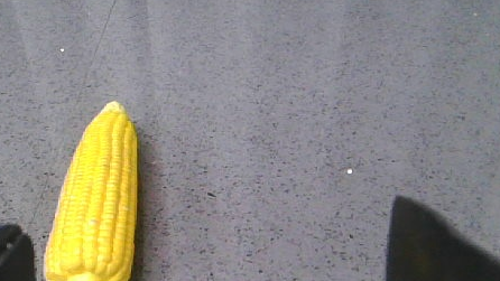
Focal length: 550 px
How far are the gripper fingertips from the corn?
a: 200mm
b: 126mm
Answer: a: 200mm
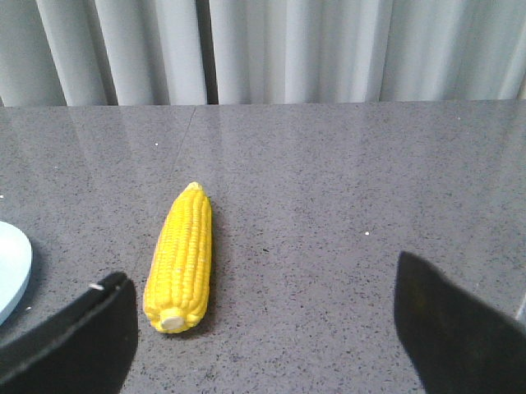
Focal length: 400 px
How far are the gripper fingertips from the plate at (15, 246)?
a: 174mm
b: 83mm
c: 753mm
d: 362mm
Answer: d: 362mm
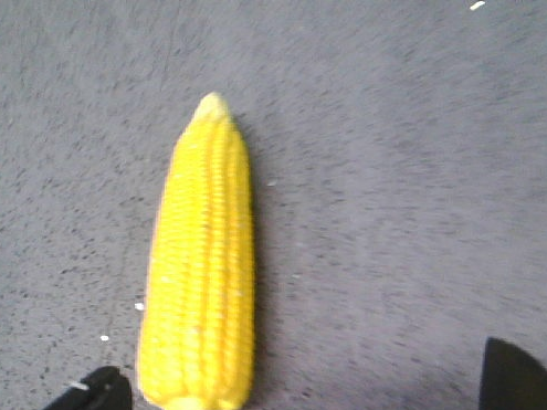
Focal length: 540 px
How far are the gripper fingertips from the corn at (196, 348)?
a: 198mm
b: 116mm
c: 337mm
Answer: b: 116mm
